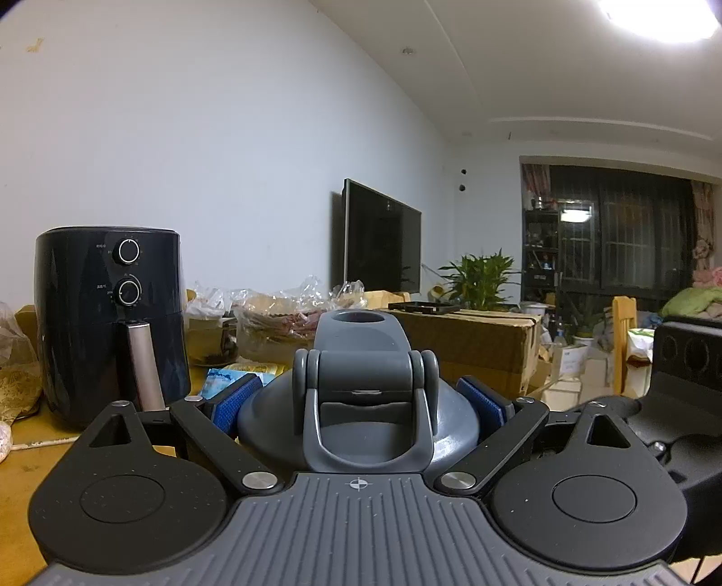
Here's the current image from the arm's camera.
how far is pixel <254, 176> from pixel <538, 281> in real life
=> 2.87 m
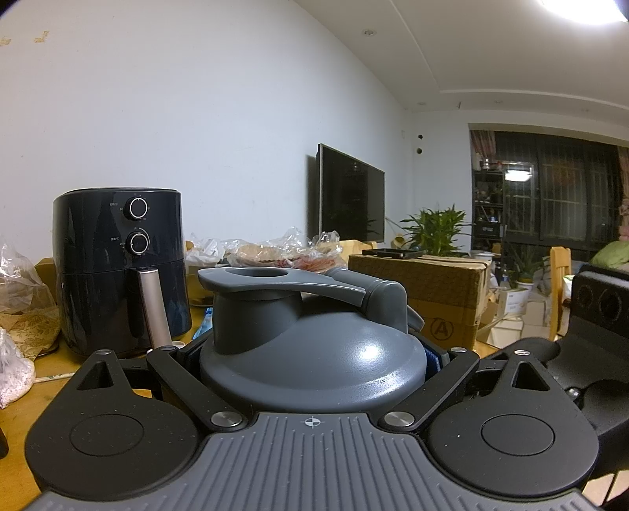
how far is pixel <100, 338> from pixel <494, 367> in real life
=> 0.50 m
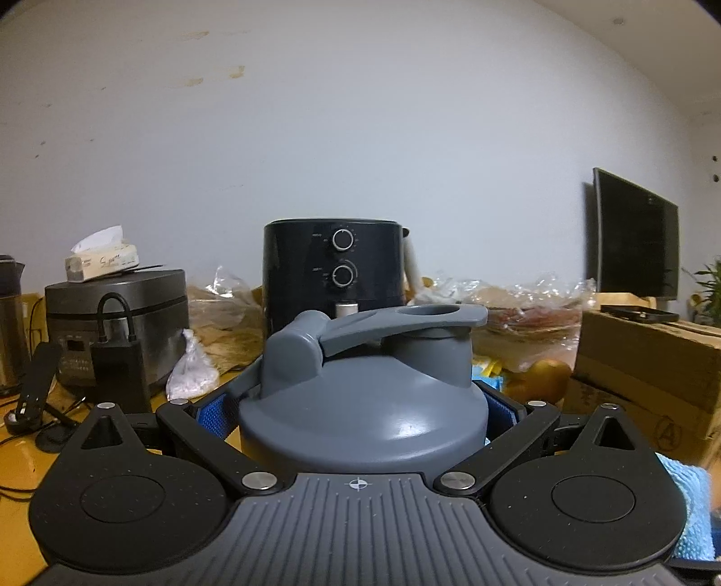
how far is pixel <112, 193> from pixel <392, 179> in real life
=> 0.89 m
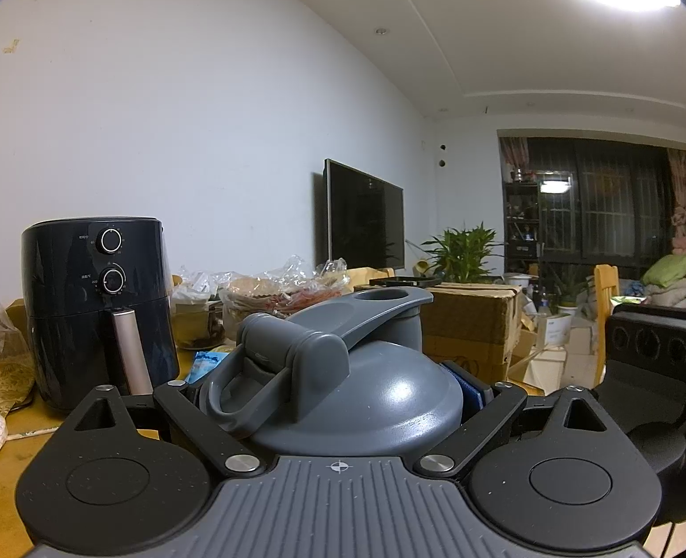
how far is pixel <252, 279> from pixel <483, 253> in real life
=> 1.74 m
